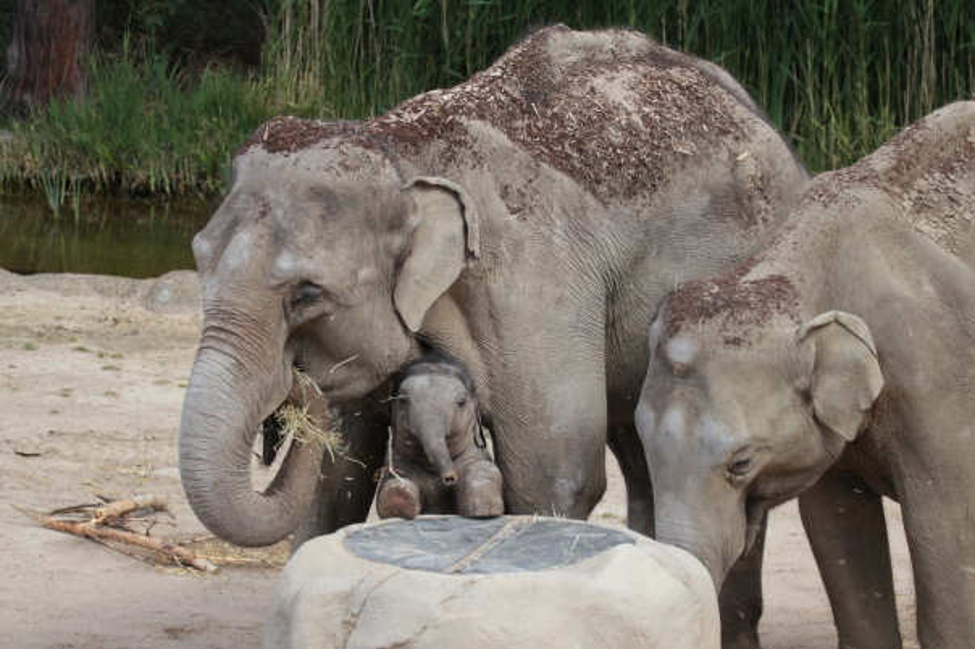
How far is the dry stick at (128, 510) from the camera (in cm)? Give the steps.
Edges: (90, 518), (165, 500)
Actual span ~ 28.6 cm
Span in the image = sqrt((165 - 90)**2 + (518 - 500)**2) = 77 px
Focal length ~ 3790 px
Depth = focal length * actual span / span in the image = 3790 * 28.6 / 77 = 1407.7 cm
